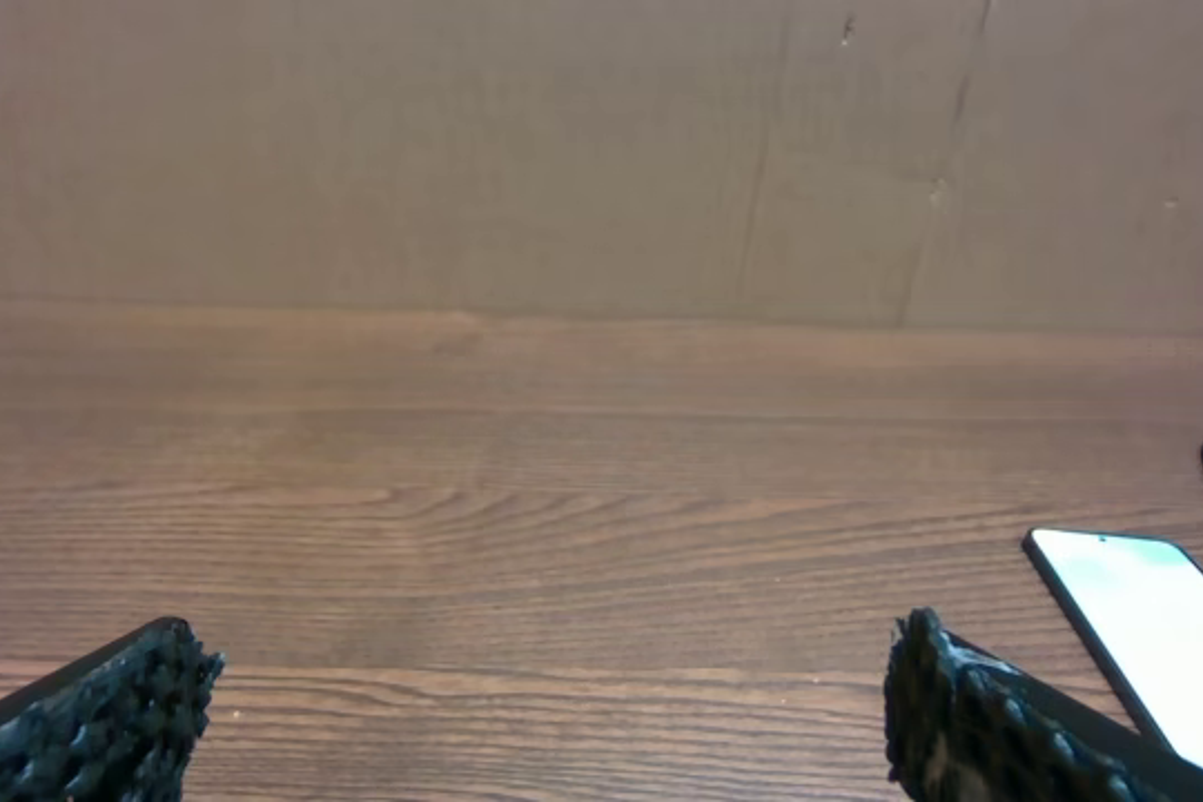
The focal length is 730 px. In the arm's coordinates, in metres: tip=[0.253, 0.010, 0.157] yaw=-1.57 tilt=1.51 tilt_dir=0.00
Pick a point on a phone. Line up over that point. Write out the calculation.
Phone: at (1175, 644)
Going straight down, the gripper lands: below the picture
Offset right in the picture: about 0.280 m
Offset up in the picture: about 0.155 m
Picture right, in the arm's axes = (cos(yaw), sin(yaw)) = (cos(-1.57), sin(-1.57)) = (0.001, -1.000)
Picture up, in the arm's axes = (-sin(yaw), cos(yaw)) = (1.000, 0.001)
Move = offset right * picture right + offset up * picture up = 0.280 * (0.001, -1.000) + 0.155 * (1.000, 0.001) = (0.155, -0.280) m
Target = tip + move = (0.253, 0.010) + (0.155, -0.280) = (0.408, -0.270) m
Distance to move = sqrt(0.155^2 + (-0.280)^2) = 0.320 m
Lined up to begin with (within 0.02 m)? 0.320 >= 0.02, so no
